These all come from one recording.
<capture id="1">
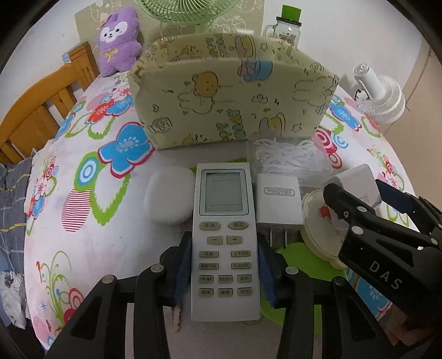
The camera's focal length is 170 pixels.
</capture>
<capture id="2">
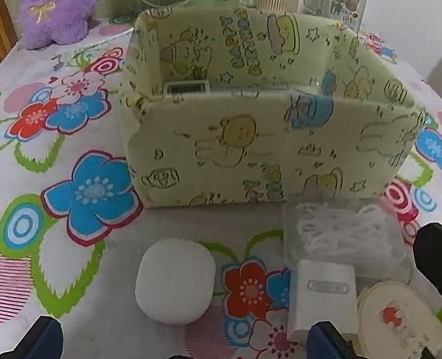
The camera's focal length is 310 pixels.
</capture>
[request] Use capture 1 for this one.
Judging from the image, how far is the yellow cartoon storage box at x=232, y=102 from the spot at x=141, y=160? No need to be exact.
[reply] 5 in
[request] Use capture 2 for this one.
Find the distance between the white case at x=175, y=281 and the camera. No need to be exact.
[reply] 7 in
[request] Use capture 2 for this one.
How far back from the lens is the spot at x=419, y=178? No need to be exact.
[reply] 11 in
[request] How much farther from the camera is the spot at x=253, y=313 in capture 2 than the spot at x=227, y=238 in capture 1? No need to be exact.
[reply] 3 in
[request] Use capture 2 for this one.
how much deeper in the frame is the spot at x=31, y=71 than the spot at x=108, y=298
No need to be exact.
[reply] 8 in
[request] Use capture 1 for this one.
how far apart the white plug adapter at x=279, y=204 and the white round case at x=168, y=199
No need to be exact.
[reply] 4 in
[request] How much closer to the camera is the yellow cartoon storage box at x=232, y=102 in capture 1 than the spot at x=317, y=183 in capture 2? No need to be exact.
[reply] 3 in
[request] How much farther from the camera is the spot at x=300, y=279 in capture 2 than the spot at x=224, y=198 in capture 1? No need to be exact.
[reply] 2 in
